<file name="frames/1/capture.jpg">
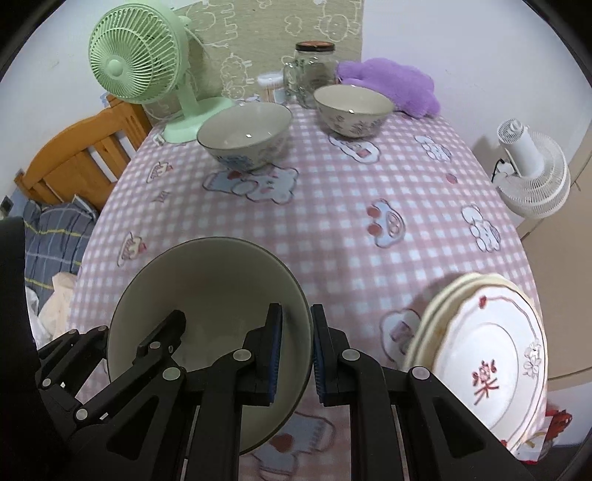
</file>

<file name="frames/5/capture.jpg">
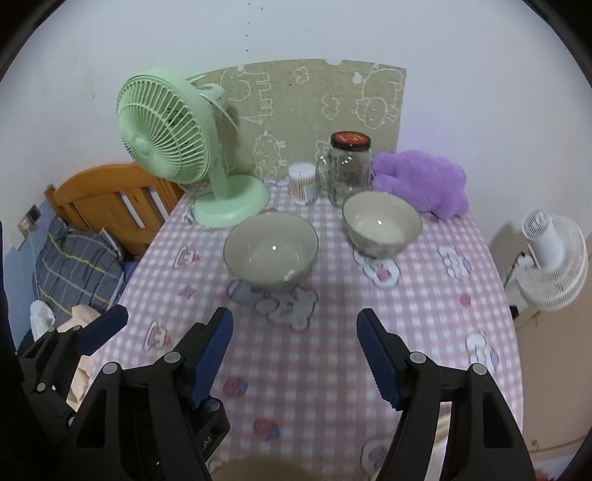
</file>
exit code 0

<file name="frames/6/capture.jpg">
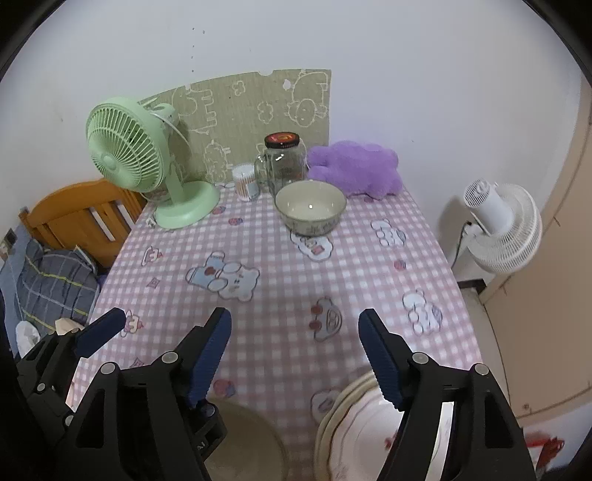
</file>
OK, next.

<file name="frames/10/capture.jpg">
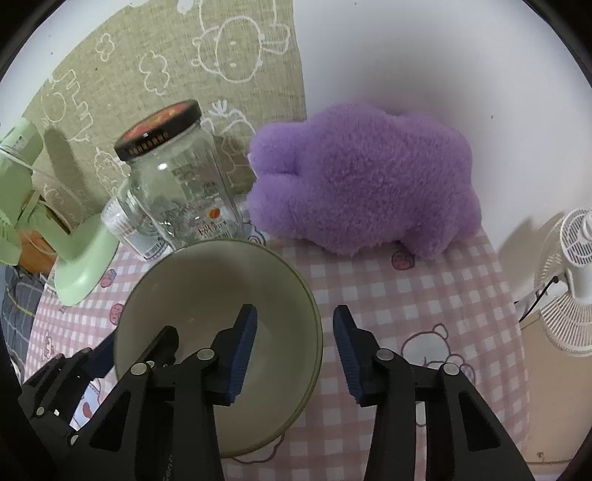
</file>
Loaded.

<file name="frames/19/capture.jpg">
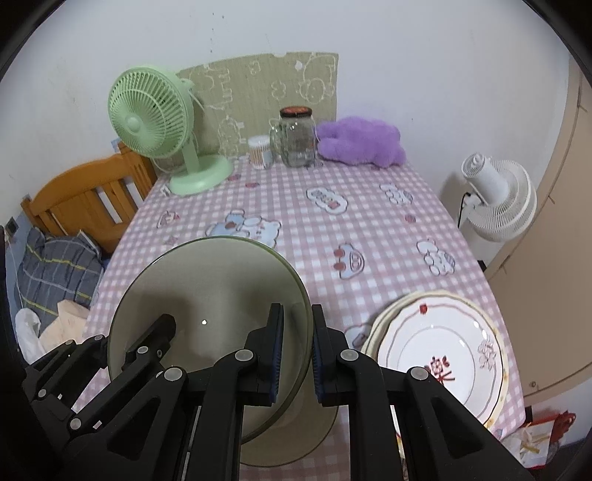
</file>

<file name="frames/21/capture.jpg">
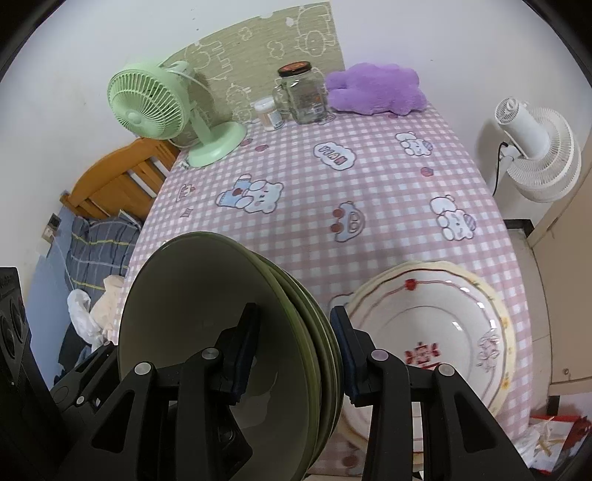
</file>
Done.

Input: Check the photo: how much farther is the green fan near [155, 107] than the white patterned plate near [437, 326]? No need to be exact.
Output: approximately 4in
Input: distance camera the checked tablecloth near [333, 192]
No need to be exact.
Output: approximately 13in
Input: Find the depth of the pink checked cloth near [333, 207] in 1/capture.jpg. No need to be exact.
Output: approximately 10in
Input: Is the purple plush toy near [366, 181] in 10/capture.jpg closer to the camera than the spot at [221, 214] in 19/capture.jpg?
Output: yes
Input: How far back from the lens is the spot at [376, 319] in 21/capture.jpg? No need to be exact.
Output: approximately 8in
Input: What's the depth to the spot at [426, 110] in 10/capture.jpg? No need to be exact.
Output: approximately 7in
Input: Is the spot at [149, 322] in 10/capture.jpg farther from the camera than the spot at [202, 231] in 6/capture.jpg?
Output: no
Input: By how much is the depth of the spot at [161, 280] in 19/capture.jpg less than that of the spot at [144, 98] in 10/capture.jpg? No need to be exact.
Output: 1in
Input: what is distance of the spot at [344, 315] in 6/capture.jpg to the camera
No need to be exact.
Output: approximately 13in
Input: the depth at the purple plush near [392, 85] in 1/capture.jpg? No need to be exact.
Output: approximately 13in
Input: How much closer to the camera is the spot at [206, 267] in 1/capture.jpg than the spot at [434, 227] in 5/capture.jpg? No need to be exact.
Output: 10in
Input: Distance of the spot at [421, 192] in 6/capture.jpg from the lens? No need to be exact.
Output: approximately 24in
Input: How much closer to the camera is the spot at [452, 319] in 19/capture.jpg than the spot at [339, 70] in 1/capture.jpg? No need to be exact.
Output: 6in
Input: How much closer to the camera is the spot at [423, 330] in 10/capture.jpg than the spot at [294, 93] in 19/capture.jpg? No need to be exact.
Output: 12in
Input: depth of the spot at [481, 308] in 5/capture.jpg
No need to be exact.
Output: approximately 11in
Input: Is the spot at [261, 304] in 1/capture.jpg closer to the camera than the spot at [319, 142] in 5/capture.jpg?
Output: yes
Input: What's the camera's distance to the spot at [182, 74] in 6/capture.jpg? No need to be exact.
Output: approximately 14in
